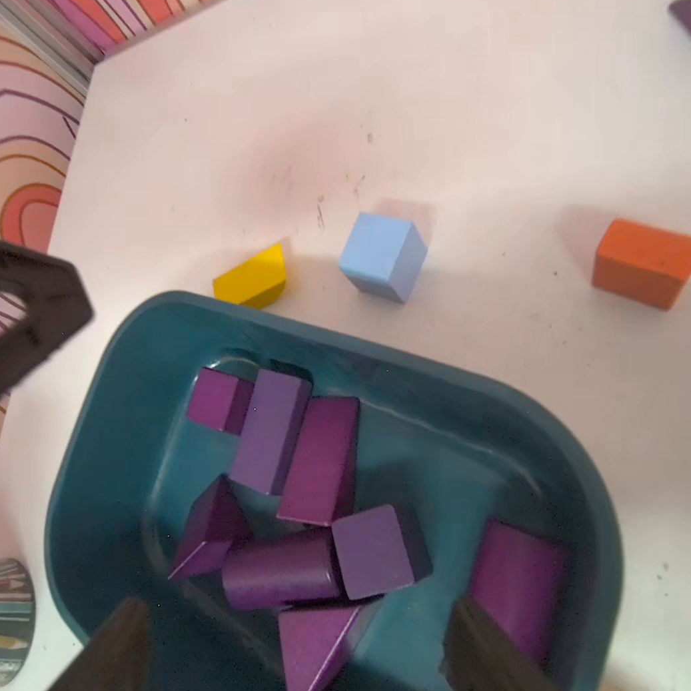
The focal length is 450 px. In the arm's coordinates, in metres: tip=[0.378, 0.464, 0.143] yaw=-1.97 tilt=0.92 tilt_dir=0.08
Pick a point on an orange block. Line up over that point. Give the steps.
Orange block: at (648, 259)
Going straight down, the gripper lands at: (435, 577)
Error right in the picture ≈ 0.091 m
Error up in the picture ≈ 0.107 m
Picture right, in the arm's axes = (cos(yaw), sin(yaw)) = (cos(-1.97), sin(-1.97)) = (-0.389, -0.921)
Picture up, in the arm's axes = (-sin(yaw), cos(yaw)) = (0.921, -0.389)
Move = error right · picture right + error up · picture up = 0.091 · (-0.389, -0.921) + 0.107 · (0.921, -0.389) = (0.063, -0.125) m
Target = tip + move = (0.378, 0.464) + (0.063, -0.125) = (0.441, 0.339) m
Length of the move = √(0.063² + (-0.125)²) = 0.140 m
Already lined up (within 0.02 m)? 0.140 ≥ 0.02, so no
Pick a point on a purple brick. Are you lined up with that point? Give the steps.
Purple brick: at (324, 467)
Going straight down, the gripper lands at: (435, 577)
Error right in the picture ≈ -0.049 m
Error up in the picture ≈ 0.044 m
Picture right, in the arm's axes = (cos(yaw), sin(yaw)) = (cos(-1.97), sin(-1.97)) = (-0.389, -0.921)
Picture up, in the arm's axes = (-sin(yaw), cos(yaw)) = (0.921, -0.389)
Move = error right · picture right + error up · picture up = -0.049 · (-0.389, -0.921) + 0.044 · (0.921, -0.389) = (0.060, 0.028) m
Target = tip + move = (0.378, 0.464) + (0.060, 0.028) = (0.438, 0.492) m
Length of the move = √(0.060² + 0.028²) = 0.066 m
Lined up (within 0.02 m)? 0.066 ≥ 0.02, so no
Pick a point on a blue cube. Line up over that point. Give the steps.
Blue cube: at (381, 262)
Going straight down, the gripper lands at: (435, 577)
Error right in the picture ≈ -0.011 m
Error up in the picture ≈ 0.134 m
Picture right, in the arm's axes = (cos(yaw), sin(yaw)) = (cos(-1.97), sin(-1.97)) = (-0.389, -0.921)
Picture up, in the arm's axes = (-sin(yaw), cos(yaw)) = (0.921, -0.389)
Move = error right · picture right + error up · picture up = -0.011 · (-0.389, -0.921) + 0.134 · (0.921, -0.389) = (0.128, -0.042) m
Target = tip + move = (0.378, 0.464) + (0.128, -0.042) = (0.506, 0.422) m
Length of the move = √(0.128² + (-0.042)²) = 0.135 m
Already lined up (within 0.02 m)? 0.135 ≥ 0.02, so no
